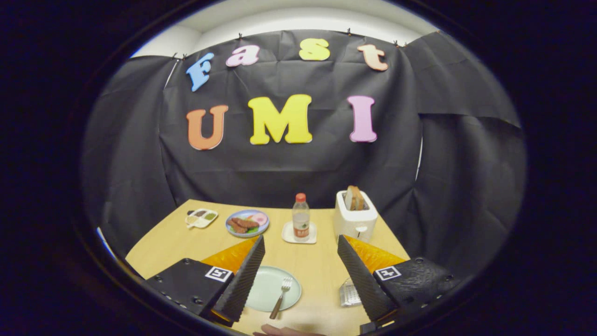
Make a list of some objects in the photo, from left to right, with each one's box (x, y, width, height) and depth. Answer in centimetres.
- white tray: [185, 209, 33, 20], 53.8 cm
- cooked meat: [231, 217, 28, 12], 56.1 cm
- yellow letter: [248, 94, 64, 51], 73.8 cm
- white tray: [282, 221, 35, 23], 53.3 cm
- plastic bottle: [292, 193, 18, 48], 45.7 cm
- white toaster: [333, 190, 45, 54], 41.0 cm
- pink letter: [347, 96, 30, 46], 74.7 cm

